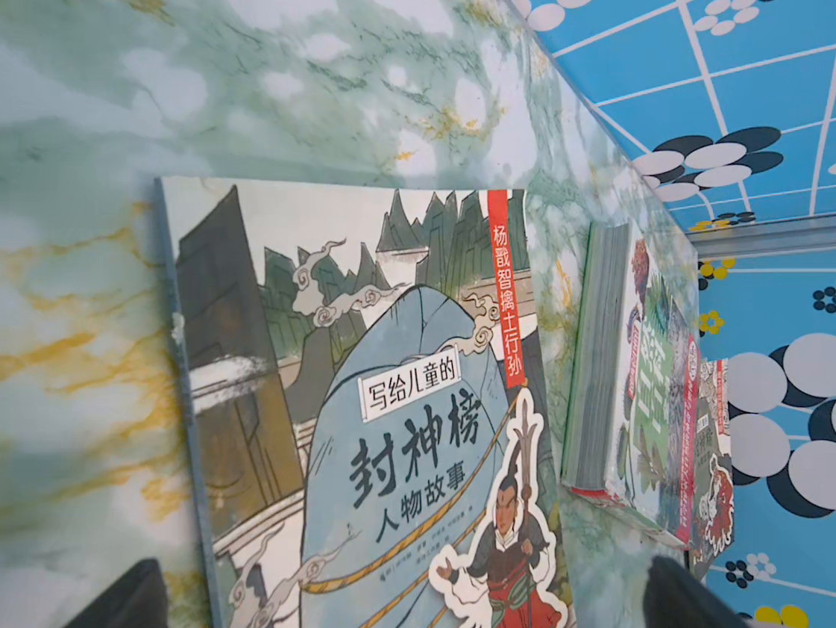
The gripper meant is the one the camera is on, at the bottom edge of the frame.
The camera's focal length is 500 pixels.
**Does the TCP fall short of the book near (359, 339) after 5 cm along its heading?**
yes

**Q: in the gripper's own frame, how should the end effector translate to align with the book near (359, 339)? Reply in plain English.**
Roughly 1.2 cm left and 0.1 cm up.

